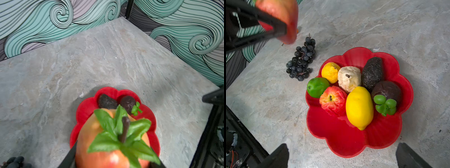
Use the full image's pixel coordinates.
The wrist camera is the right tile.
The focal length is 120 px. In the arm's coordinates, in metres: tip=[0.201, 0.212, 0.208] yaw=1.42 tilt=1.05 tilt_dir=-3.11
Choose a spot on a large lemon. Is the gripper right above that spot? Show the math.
Large lemon: pixel (359, 107)
Where the gripper would land: (369, 159)
Gap right in the picture ≈ -0.004 m
Gap up in the picture ≈ 0.085 m
Picture right, in the arm's axes = (cos(yaw), sin(yaw)) = (cos(1.42), sin(1.42)) = (0.150, 0.989)
Picture up, in the arm's axes = (-sin(yaw), cos(yaw)) = (-0.989, 0.150)
Move = gap right · picture right + gap up · picture up = -0.004 · (0.150, 0.989) + 0.085 · (-0.989, 0.150) = (-0.085, 0.009) m
Goal = tip + move = (0.201, 0.212) + (-0.085, 0.009) = (0.116, 0.221) m
Distance to move = √((-0.085)² + 0.009²) = 0.085 m
Lined up (within 0.02 m)? 0.085 ≥ 0.02, so no
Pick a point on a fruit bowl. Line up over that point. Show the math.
Fruit bowl: pixel (341, 138)
Where the gripper would land: (369, 159)
Gap right in the picture ≈ -0.054 m
Gap up in the picture ≈ 0.035 m
Picture right, in the arm's axes = (cos(yaw), sin(yaw)) = (cos(1.42), sin(1.42)) = (0.150, 0.989)
Picture up, in the arm's axes = (-sin(yaw), cos(yaw)) = (-0.989, 0.150)
Move = gap right · picture right + gap up · picture up = -0.054 · (0.150, 0.989) + 0.035 · (-0.989, 0.150) = (-0.043, -0.048) m
Goal = tip + move = (0.201, 0.212) + (-0.043, -0.048) = (0.158, 0.164) m
Distance to move = √((-0.043)² + (-0.048)²) = 0.064 m
Already lined up (within 0.02 m)? 0.064 ≥ 0.02, so no
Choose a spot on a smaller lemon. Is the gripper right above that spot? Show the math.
Smaller lemon: pixel (330, 72)
Where the gripper would land: (369, 159)
Gap right in the picture ≈ -0.073 m
Gap up in the picture ≈ 0.182 m
Picture right, in the arm's axes = (cos(yaw), sin(yaw)) = (cos(1.42), sin(1.42)) = (0.150, 0.989)
Picture up, in the arm's axes = (-sin(yaw), cos(yaw)) = (-0.989, 0.150)
Move = gap right · picture right + gap up · picture up = -0.073 · (0.150, 0.989) + 0.182 · (-0.989, 0.150) = (-0.191, -0.045) m
Goal = tip + move = (0.201, 0.212) + (-0.191, -0.045) = (0.010, 0.167) m
Distance to move = √((-0.191)² + (-0.045)²) = 0.196 m
Lined up (within 0.02 m)? 0.196 ≥ 0.02, so no
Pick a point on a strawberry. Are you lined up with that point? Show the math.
Strawberry: pixel (277, 6)
Where the gripper would land: (369, 159)
Gap right in the picture ≈ -0.059 m
Gap up in the picture ≈ 0.132 m
Picture right, in the arm's axes = (cos(yaw), sin(yaw)) = (cos(1.42), sin(1.42)) = (0.150, 0.989)
Picture up, in the arm's axes = (-sin(yaw), cos(yaw)) = (-0.989, 0.150)
Move = gap right · picture right + gap up · picture up = -0.059 · (0.150, 0.989) + 0.132 · (-0.989, 0.150) = (-0.139, -0.039) m
Goal = tip + move = (0.201, 0.212) + (-0.139, -0.039) = (0.062, 0.173) m
Distance to move = √((-0.139)² + (-0.039)²) = 0.144 m
Lined up (within 0.02 m)? 0.144 ≥ 0.02, so no
